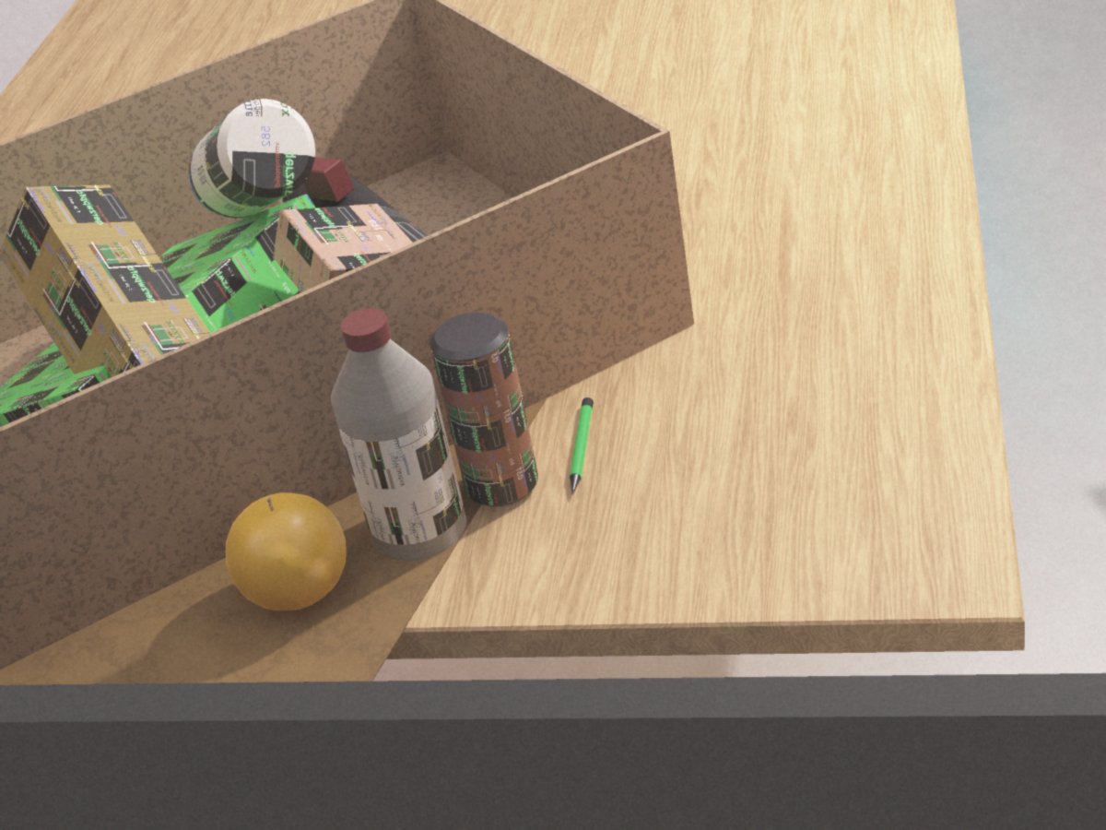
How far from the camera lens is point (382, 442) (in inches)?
44.01

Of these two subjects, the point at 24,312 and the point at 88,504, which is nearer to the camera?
the point at 88,504

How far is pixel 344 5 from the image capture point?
77.26 inches

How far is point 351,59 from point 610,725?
1.017 meters

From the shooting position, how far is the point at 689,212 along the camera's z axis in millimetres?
1488

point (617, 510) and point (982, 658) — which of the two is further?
point (982, 658)

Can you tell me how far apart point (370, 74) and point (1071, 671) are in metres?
1.017

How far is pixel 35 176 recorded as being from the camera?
4.700 feet

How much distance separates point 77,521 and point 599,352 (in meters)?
0.407

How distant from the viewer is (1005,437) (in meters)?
2.258

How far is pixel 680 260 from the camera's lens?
4.310ft

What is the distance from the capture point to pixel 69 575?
3.778 ft

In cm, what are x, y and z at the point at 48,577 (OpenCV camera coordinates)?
(-33.3, 10.7, 114.4)

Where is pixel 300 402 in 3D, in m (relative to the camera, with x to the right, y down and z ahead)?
(-0.173, -0.009, 1.187)

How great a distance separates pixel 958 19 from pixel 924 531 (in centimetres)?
230.9

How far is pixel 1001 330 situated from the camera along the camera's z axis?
96.18 inches

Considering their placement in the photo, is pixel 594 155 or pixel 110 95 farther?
pixel 110 95
